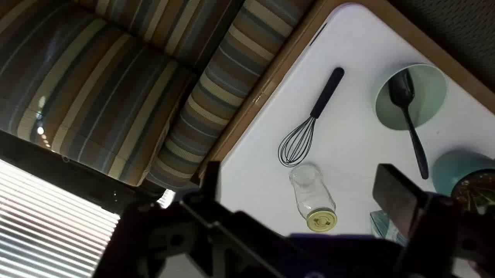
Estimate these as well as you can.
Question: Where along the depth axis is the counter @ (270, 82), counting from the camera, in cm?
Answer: 69.0 centimetres

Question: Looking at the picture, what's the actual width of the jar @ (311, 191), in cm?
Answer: 8.2 centimetres

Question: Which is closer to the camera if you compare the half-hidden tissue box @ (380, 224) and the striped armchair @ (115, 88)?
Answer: the striped armchair

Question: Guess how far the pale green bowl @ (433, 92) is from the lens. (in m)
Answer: 0.623 metres

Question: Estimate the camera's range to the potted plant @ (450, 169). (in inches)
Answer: 28.5 inches

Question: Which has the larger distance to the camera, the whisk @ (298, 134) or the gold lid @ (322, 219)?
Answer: the whisk

